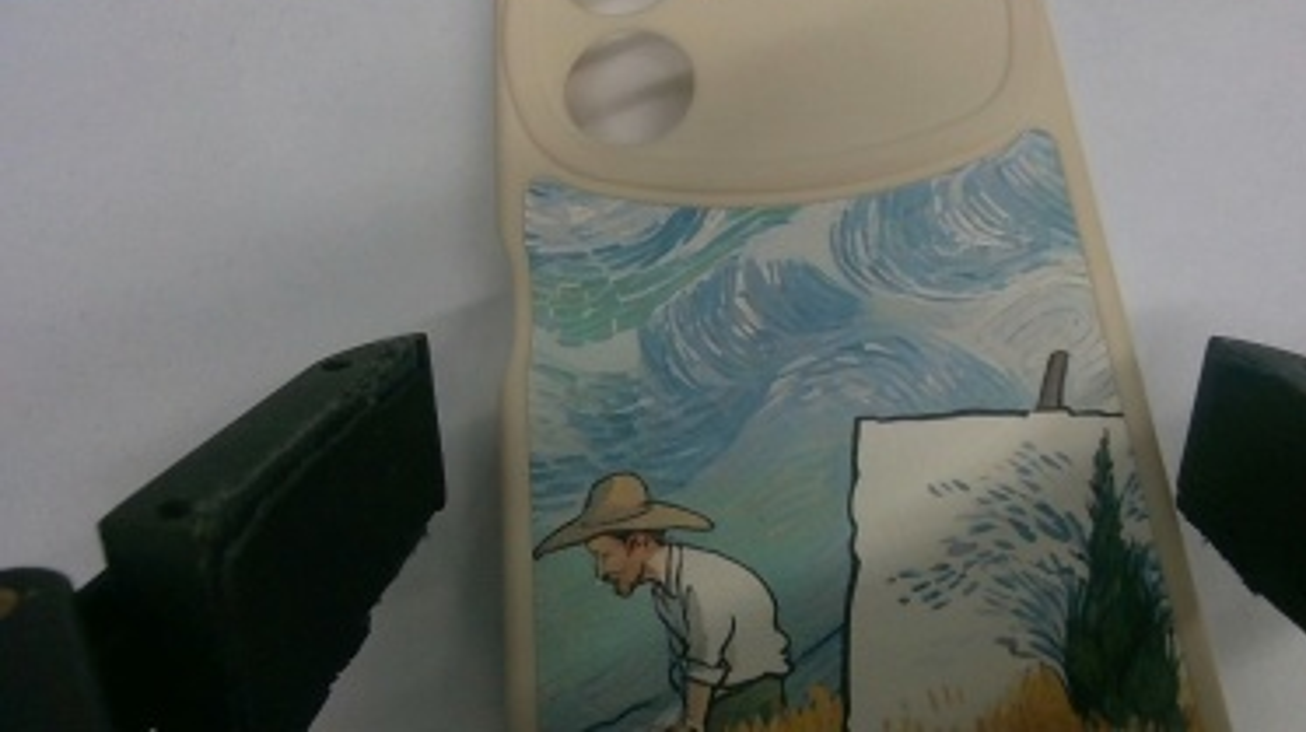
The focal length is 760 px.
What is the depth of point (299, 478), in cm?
6.3
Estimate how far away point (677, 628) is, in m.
0.094
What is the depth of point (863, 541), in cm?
9.6
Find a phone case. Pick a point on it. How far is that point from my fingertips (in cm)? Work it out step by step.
Where the fingertips would meet: pixel (807, 362), depth ≈ 11.4 cm
Phone case: pixel (842, 534), depth ≈ 9.7 cm
Ahead = object depth - fingertip depth = 9.7 - 11.4 = -1.7 cm
Right of the fingertips ≈ 0.3 cm
Down from the fingertips ≈ 2.1 cm
Straight-line distance = √(ahead² + right² + down²) = √((-1.7)² + 0.3² + 2.1²) = 2.7 cm
